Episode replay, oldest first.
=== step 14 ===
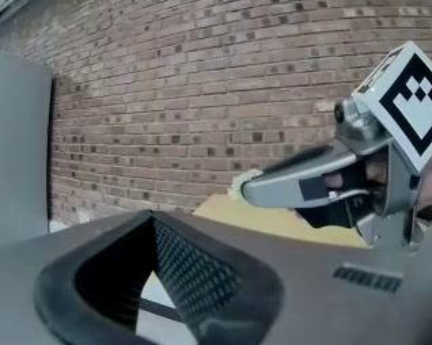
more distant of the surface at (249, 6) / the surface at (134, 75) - The surface at (134, 75).
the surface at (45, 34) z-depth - 107.2 centimeters.
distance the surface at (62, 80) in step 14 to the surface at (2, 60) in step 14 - 47.4 centimeters.
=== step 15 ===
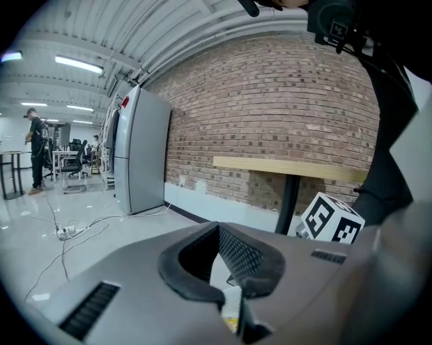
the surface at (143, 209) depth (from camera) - 118.4 centimeters.
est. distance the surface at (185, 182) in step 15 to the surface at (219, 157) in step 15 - 104.3 centimeters.
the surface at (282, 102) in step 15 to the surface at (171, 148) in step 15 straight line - 144.1 centimeters.
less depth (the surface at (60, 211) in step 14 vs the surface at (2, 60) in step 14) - The surface at (2, 60) in step 14.
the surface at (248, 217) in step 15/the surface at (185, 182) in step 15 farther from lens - The surface at (185, 182) in step 15.
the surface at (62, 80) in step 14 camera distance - 108.9 centimeters.
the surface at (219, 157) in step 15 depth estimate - 35.9 centimeters.
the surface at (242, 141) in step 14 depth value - 94.4 centimeters.
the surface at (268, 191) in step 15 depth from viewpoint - 85.5 centimeters.
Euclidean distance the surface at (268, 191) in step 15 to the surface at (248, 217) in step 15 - 31.8 centimeters.
